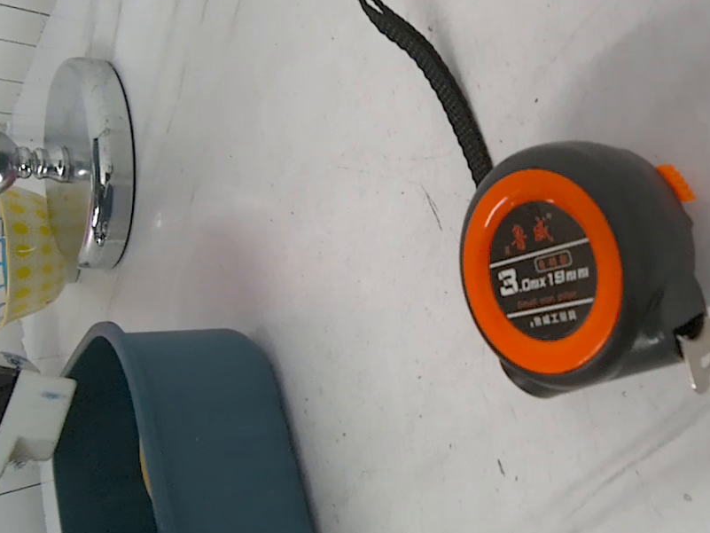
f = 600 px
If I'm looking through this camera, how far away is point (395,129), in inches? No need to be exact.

Judging by eye, point (395,129) is 9 inches from the camera.

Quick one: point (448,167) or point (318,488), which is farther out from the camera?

When point (318,488) and point (448,167) are compared by camera distance, the farther is point (318,488).

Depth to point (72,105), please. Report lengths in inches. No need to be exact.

The camera is separated from point (72,105) by 20 inches.

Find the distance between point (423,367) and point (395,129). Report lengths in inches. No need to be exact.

The direct distance between point (423,367) and point (395,129) works out to 3 inches.

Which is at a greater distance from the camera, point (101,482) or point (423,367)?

Between point (101,482) and point (423,367), the greater distance from the camera belongs to point (101,482).

